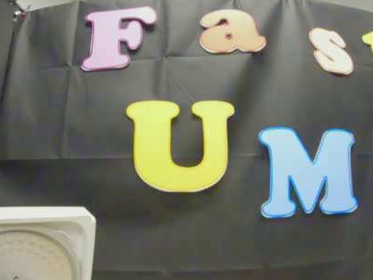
depth reading for the spot at (162, 185)	88 centimetres
the spot at (12, 21) depth from viewpoint	112 centimetres
the spot at (1, 99) vs the spot at (196, 255) depth delta	20 centimetres
line length the spot at (12, 21) to the spot at (196, 255)	137 centimetres
the spot at (18, 161) camera range	92 centimetres
depth to the spot at (38, 43)	110 centimetres
